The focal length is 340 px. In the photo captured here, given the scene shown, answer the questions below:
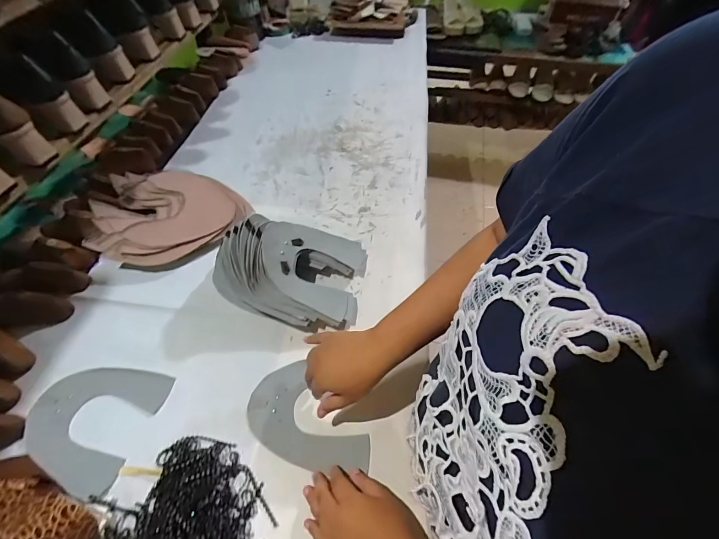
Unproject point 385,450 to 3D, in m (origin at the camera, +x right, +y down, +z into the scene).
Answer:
(0.032, 0.223, 0.418)

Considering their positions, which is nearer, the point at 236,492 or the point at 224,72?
the point at 236,492

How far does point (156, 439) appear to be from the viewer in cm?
43.4

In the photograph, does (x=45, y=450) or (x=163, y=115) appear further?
(x=163, y=115)

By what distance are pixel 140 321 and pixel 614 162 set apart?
0.612m

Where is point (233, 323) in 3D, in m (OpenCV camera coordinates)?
(-0.198, 0.086, 0.536)

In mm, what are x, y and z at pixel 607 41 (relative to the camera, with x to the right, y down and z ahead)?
(1079, -993, 1480)

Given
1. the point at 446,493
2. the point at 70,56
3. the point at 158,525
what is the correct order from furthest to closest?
1. the point at 70,56
2. the point at 158,525
3. the point at 446,493

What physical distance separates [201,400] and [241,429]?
2.87 inches

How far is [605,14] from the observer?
144.9cm

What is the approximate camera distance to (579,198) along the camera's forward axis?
0.613 ft

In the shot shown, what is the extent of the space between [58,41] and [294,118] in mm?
552

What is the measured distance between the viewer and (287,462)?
1.369 ft

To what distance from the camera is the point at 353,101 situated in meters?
0.916

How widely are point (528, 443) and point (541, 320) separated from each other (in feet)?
0.206

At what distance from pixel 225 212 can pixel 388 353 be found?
0.424 metres

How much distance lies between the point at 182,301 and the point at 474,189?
164.0 cm

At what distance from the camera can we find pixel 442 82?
1.627m

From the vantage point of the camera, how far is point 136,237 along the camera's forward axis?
1.873 feet

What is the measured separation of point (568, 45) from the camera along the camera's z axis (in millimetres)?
1415

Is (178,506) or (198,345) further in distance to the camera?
(198,345)

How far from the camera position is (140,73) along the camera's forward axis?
0.834 metres

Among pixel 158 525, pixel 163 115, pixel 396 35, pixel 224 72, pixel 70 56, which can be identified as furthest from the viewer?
pixel 396 35
